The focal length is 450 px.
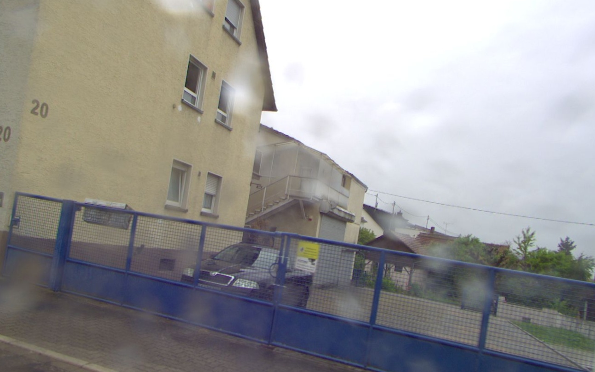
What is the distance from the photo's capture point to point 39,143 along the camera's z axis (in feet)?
27.6

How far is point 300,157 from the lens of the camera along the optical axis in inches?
967

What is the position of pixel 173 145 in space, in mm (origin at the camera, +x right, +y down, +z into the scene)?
(-3432, -1072, 12469)

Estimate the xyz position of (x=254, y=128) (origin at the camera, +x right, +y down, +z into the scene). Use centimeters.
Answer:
(-162, -207, 1725)

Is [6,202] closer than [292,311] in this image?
Yes

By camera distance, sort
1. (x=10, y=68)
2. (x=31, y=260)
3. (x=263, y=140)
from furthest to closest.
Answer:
(x=263, y=140), (x=10, y=68), (x=31, y=260)

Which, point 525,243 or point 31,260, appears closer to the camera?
point 31,260

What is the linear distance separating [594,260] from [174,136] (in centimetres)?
4941

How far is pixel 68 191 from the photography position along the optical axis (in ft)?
29.9

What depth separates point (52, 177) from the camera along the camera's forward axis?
874cm

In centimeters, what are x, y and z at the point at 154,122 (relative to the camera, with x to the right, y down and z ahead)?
(-367, -157, 1160)

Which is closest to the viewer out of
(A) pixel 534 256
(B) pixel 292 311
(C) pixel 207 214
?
(B) pixel 292 311

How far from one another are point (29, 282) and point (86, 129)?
336cm

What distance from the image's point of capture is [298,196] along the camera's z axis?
72.0 feet

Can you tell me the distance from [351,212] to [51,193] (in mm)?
21915

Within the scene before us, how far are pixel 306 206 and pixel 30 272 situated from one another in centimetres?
1614

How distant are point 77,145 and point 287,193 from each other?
13.5m

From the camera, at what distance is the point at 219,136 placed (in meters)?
14.8

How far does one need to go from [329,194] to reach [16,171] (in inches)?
676

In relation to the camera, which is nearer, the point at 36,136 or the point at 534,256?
the point at 36,136

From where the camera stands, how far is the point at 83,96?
368 inches

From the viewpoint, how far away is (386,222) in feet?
218

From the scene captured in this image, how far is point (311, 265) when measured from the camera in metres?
6.05
